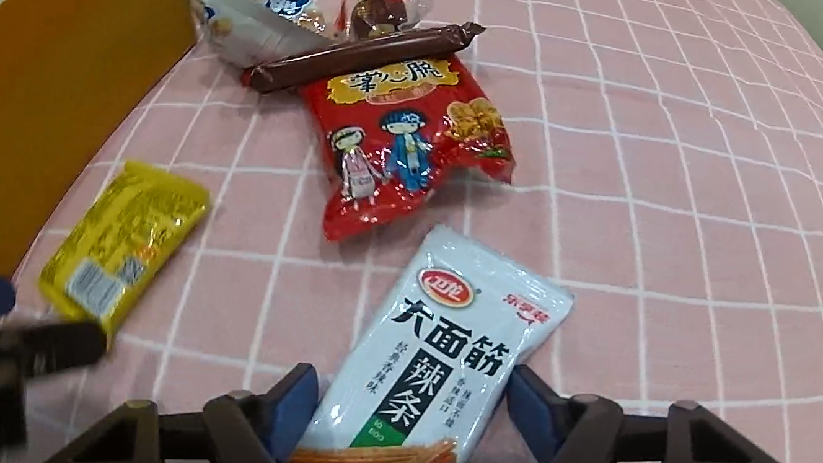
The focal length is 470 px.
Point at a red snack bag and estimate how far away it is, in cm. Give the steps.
Location: (398, 123)
Endpoints: (325, 161), (502, 121)
Size in the image = sqrt((502 - 325)^2 + (161 - 121)^2) = 181 px
True size: about 7.7 cm
Depth = focal length * true size / size in the image = 470 * 7.7 / 181 = 20.0 cm
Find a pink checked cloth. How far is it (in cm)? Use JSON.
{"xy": [718, 204], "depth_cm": 20.4}
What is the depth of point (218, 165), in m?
0.22
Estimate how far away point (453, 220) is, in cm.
19.7
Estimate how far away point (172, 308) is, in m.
0.18
